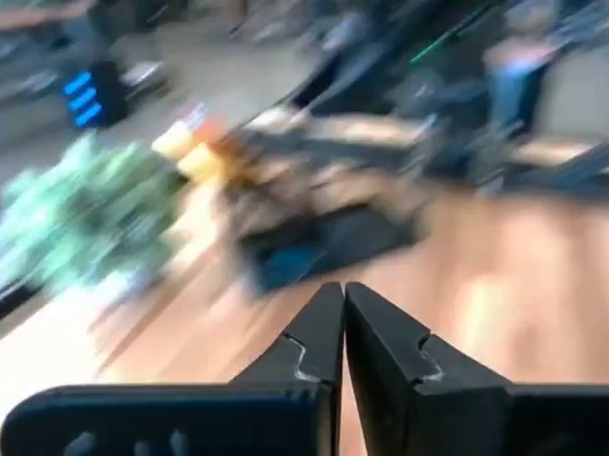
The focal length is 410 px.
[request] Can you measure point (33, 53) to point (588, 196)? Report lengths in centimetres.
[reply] approximately 382.0 cm
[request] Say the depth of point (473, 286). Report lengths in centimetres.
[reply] approximately 40.9 cm
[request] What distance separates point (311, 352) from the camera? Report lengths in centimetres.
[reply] approximately 6.6 cm
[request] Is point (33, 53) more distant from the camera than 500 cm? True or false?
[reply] false
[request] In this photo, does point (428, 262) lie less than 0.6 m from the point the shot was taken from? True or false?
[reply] true
